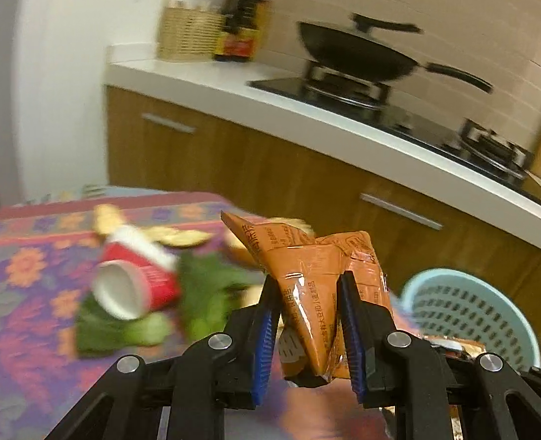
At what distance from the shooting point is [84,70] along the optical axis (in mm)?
516

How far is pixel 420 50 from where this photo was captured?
776 mm

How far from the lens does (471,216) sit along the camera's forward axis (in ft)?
1.37

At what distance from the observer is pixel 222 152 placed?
0.56m

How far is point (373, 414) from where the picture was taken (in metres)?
0.19

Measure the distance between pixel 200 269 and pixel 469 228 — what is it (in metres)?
0.43

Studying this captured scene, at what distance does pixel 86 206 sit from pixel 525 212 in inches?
24.83

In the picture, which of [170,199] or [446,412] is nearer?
[446,412]

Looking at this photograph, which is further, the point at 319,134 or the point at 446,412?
the point at 319,134

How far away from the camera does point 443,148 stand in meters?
0.48

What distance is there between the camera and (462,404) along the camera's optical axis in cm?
5.9

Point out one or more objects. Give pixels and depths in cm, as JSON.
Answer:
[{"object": "crumpled orange wrapper", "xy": [311, 252], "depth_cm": 12.0}, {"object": "black wok", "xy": [356, 48], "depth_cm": 53.9}, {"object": "dark bottle", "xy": [242, 29], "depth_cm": 81.5}, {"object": "red cup", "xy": [138, 277], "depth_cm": 20.2}, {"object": "bin", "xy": [470, 306], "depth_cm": 45.9}, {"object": "white counter", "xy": [222, 83], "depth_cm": 53.6}]

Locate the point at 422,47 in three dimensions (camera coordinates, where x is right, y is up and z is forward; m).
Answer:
(0.470, 0.553, 0.768)

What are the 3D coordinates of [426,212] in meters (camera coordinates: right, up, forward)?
(0.252, 0.012, 0.450)

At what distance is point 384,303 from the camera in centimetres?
13.2

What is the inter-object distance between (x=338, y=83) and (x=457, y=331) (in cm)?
61.5

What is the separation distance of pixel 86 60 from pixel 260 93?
1.327 ft
